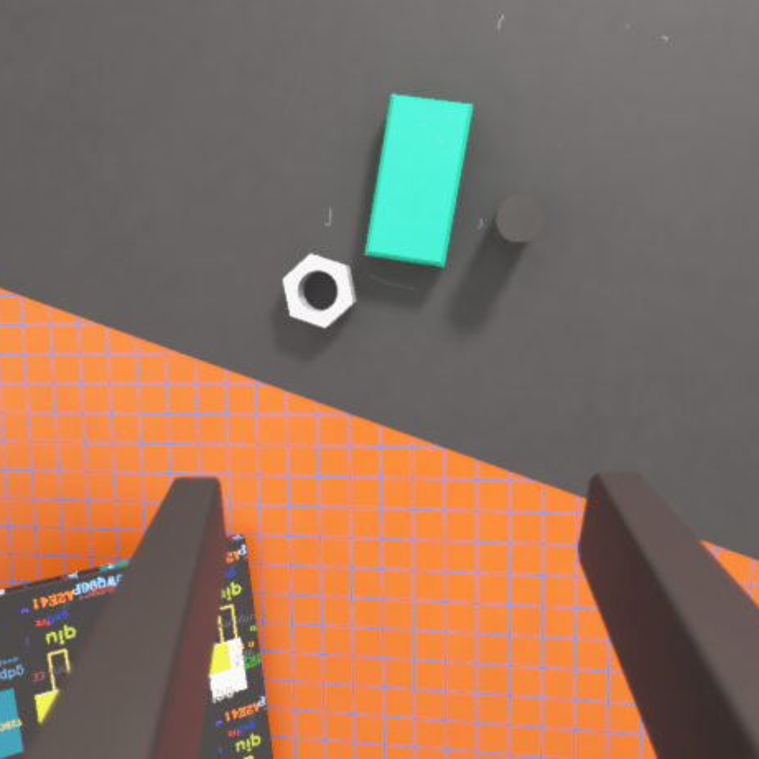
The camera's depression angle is 81°.
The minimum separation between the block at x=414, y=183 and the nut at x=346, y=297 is 0.9 centimetres.
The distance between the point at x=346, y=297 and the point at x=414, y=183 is 5.1 centimetres.
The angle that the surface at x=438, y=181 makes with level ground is 0°.
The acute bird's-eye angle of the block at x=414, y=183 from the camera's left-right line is 80°.
